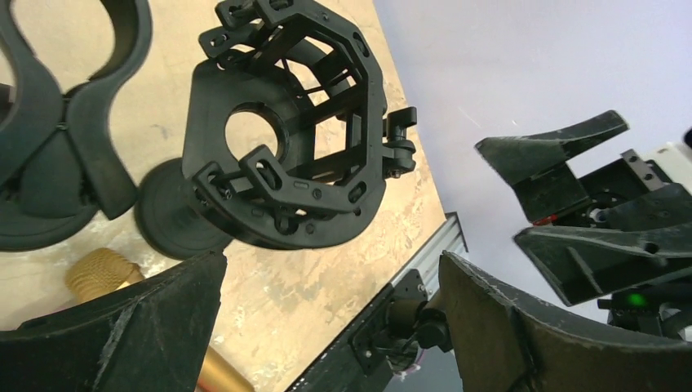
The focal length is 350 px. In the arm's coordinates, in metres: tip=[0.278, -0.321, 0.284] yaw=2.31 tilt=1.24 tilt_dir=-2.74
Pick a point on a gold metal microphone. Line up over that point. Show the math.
Gold metal microphone: pixel (104, 273)
Where the gripper would land: (146, 275)
Error right in the picture ~ -0.042 m
Error up in the picture ~ -0.001 m
Picture right, in the arm's axes = (cos(yaw), sin(yaw)) = (cos(2.31), sin(2.31)) = (-0.674, 0.739)
Picture up, in the arm's axes = (-sin(yaw), cos(yaw)) = (-0.739, -0.674)
Move = error right * picture right + error up * picture up = -0.042 * (-0.674, 0.739) + (-0.001) * (-0.739, -0.674) = (0.029, -0.030) m
Goal = tip + move = (0.278, -0.321) + (0.029, -0.030) = (0.307, -0.351) m
Distance to move = sqrt(0.029**2 + (-0.030)**2) = 0.042 m
Lined up to begin with (within 0.02 m)? 0.042 >= 0.02, so no
